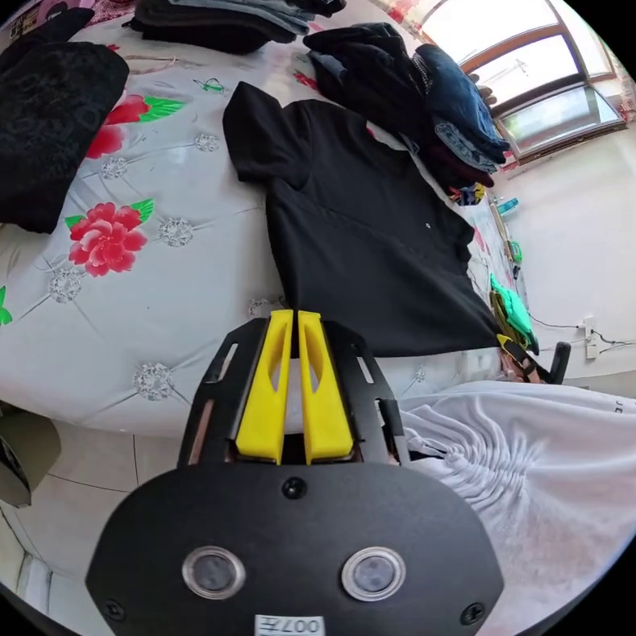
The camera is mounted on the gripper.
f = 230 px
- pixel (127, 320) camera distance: 17.0 centimetres
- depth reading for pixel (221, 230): 24.4 centimetres
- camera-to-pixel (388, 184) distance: 46.6 centimetres
